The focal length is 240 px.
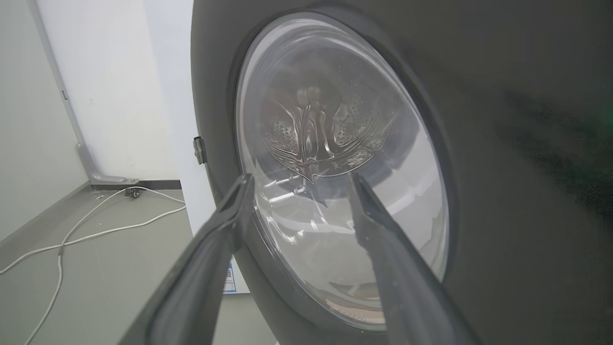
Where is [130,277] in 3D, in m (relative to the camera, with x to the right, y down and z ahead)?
(-0.527, 0.339, 0.696)

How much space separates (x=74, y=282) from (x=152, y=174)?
537 millimetres

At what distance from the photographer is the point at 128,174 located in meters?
1.092

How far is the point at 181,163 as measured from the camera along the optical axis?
0.441m

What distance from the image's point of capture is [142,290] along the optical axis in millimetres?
659

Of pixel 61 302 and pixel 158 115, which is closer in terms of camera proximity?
pixel 61 302

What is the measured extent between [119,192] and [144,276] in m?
0.593

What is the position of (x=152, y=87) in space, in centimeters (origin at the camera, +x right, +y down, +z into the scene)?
(-60.6, -31.5, 92.0)

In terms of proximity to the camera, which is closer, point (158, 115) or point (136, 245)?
point (136, 245)

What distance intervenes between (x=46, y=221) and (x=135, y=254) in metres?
0.454

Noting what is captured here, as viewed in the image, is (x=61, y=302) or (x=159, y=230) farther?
(x=159, y=230)

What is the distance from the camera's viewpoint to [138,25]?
82.8 cm

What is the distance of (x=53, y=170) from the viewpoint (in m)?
0.887

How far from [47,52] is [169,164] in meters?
0.607

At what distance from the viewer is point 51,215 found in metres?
0.890

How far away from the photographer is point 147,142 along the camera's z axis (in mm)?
1032

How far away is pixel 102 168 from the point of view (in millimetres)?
1070
